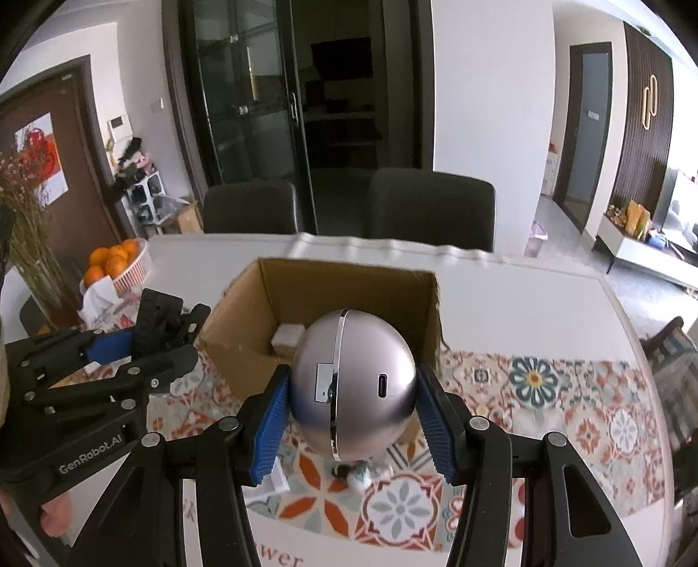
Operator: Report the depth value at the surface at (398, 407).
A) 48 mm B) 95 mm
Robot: B)
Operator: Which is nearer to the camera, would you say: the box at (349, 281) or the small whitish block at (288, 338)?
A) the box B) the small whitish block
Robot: A)
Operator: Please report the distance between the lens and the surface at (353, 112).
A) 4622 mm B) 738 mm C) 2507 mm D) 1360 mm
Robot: C)
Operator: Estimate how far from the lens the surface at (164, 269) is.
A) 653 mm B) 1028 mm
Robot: A)
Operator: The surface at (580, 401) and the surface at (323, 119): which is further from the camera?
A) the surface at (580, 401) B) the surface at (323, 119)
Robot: B)
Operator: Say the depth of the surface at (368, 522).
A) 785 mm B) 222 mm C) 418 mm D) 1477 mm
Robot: B)
